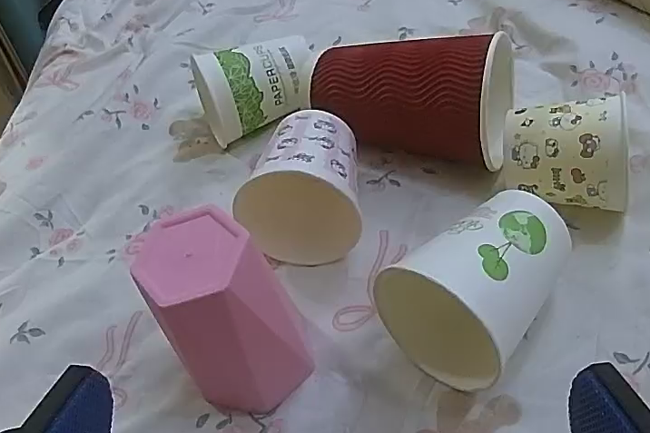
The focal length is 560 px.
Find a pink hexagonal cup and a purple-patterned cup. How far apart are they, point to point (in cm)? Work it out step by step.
Pink hexagonal cup: at (222, 311), depth ~ 21.3 cm
Purple-patterned cup: at (304, 189), depth ~ 28.7 cm
Offset across the image ~ 5.8 cm
Depth offset = 28.7 - 21.3 = 7.4 cm
Distance = sqrt(offset across the image**2 + depth offset**2) = sqrt(5.8**2 + 7.4**2) = 9.4 cm
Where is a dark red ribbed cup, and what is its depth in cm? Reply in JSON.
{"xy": [418, 107], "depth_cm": 31.6}
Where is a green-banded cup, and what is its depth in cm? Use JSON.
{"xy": [250, 89], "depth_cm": 37.6}
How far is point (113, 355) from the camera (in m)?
0.299
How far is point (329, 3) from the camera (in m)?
0.521
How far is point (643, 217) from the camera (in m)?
0.291
